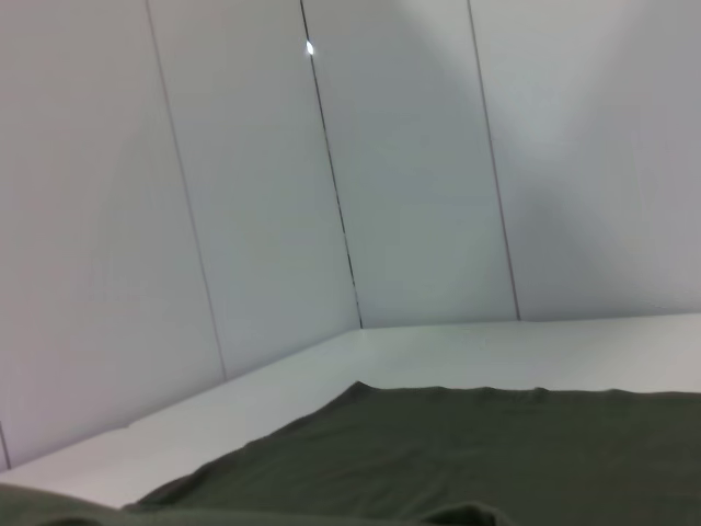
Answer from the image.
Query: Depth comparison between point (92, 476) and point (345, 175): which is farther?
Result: point (345, 175)
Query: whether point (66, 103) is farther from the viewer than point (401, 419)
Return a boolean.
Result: true
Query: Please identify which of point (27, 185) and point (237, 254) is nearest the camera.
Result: point (27, 185)
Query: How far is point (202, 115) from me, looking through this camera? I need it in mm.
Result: 1195 millimeters
